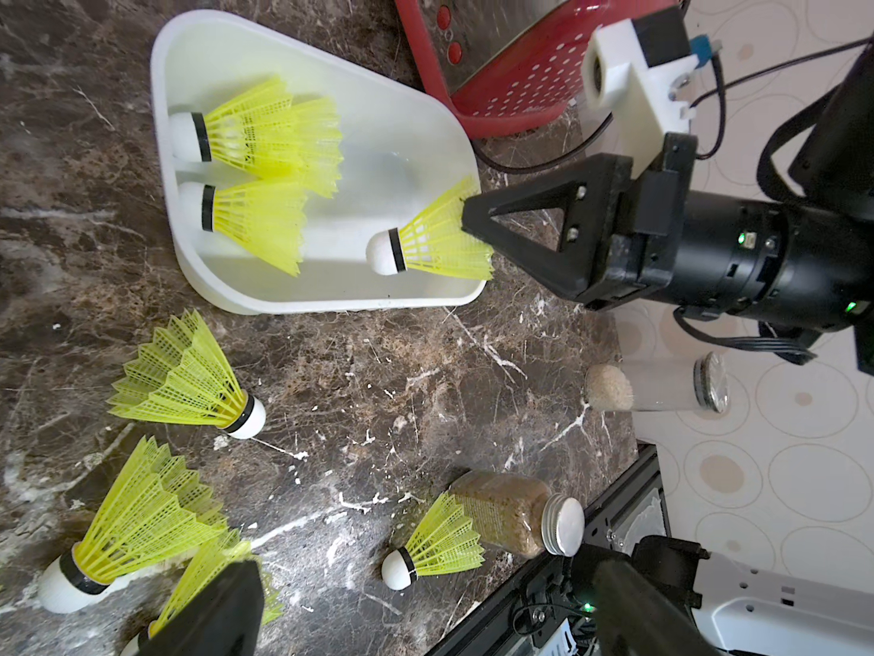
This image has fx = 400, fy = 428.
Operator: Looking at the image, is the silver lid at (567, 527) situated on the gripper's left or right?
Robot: Right!
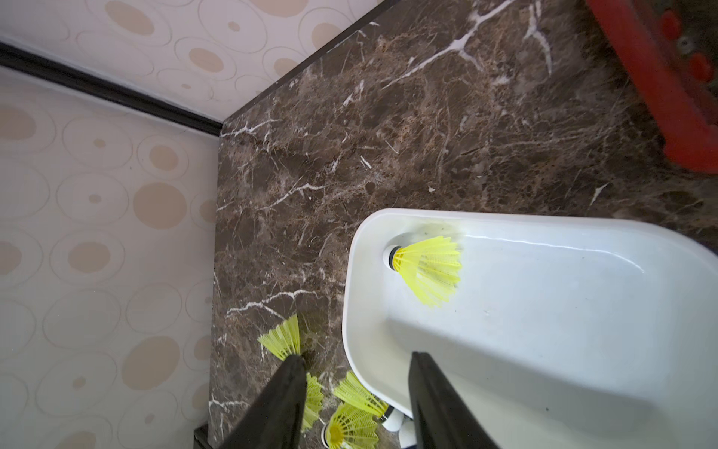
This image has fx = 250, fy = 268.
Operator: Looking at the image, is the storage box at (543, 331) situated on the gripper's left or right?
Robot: Right!
